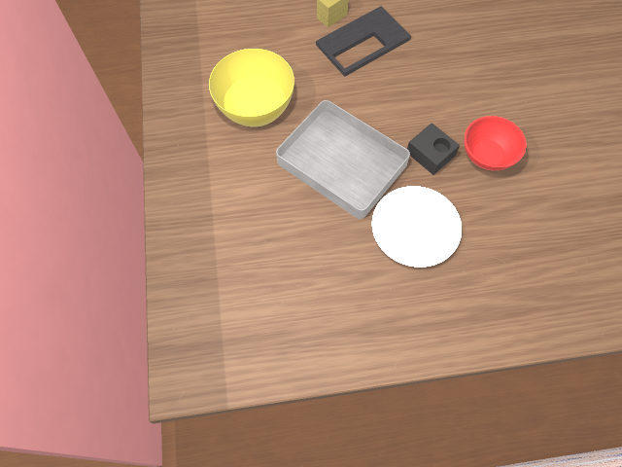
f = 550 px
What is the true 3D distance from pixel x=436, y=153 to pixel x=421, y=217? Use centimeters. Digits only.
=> 11.0
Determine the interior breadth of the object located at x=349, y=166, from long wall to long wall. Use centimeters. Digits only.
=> 13.6
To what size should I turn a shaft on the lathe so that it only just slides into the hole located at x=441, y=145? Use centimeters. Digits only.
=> 2.8
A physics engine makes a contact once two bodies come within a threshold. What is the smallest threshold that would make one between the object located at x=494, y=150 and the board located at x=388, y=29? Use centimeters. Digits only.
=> 22.6
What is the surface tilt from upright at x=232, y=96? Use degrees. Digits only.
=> 90
